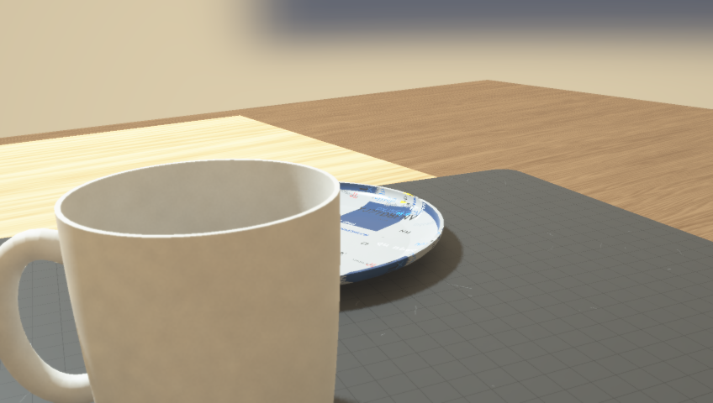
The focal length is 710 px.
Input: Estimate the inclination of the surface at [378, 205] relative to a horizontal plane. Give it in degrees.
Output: 18
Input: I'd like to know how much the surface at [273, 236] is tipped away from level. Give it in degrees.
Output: 89
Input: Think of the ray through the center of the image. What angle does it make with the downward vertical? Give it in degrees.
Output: 73
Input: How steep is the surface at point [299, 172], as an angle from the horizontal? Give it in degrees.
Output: 89
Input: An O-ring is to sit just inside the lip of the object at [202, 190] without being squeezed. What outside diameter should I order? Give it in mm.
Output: 84
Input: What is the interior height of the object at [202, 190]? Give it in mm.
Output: 83
